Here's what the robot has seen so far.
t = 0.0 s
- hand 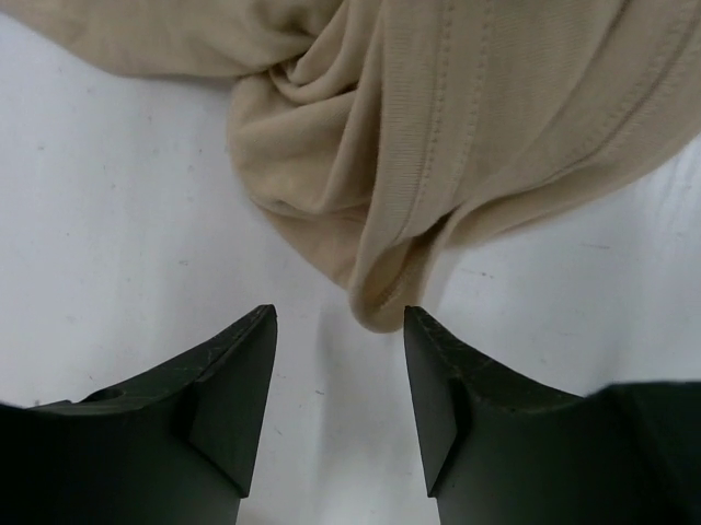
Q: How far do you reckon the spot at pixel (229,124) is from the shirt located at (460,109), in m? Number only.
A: 0.098
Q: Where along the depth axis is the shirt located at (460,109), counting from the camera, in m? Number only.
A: 0.103
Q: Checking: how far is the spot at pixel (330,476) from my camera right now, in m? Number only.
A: 0.204
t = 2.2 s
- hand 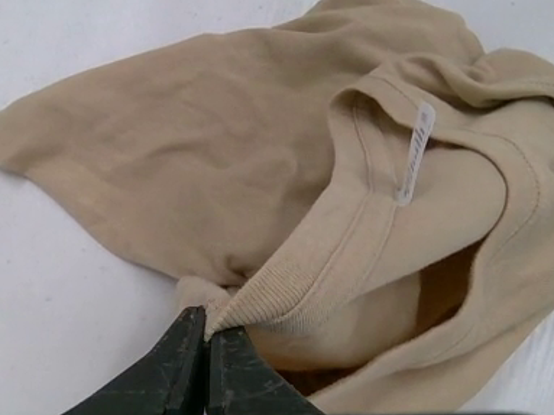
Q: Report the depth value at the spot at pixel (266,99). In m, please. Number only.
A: 0.344
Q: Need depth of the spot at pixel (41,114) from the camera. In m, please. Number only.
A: 0.363
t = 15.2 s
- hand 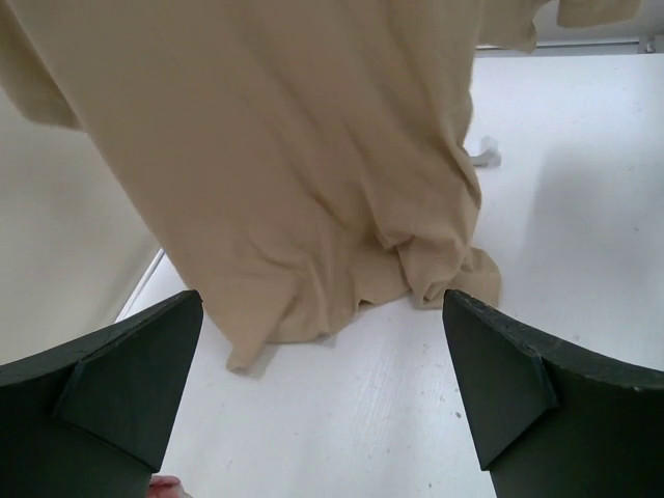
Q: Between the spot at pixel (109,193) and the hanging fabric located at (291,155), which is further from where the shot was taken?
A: spot at pixel (109,193)
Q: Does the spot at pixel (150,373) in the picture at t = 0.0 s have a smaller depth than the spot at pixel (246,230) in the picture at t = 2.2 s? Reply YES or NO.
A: YES
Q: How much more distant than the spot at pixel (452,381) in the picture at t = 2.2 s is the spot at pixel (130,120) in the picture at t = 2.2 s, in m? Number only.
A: 0.092
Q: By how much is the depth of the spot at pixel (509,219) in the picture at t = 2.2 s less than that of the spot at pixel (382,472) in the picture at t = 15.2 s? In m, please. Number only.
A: 0.165
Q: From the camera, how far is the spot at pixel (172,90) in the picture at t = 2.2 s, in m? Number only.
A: 0.352
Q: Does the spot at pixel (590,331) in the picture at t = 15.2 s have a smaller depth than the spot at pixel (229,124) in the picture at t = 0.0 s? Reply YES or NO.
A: NO
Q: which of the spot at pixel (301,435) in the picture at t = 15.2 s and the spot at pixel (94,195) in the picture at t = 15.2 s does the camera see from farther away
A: spot at pixel (94,195) in the picture at t = 15.2 s
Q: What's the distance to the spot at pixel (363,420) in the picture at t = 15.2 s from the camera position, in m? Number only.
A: 0.428
